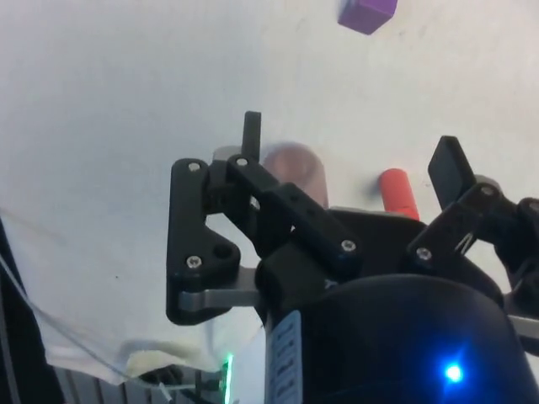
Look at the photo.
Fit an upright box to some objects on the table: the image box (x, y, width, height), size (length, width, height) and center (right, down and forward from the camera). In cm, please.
1. red cylinder: [379, 168, 40, 52]; [2.7, 0.9, 6.4]; [11.9, -1.1, 48.1] cm

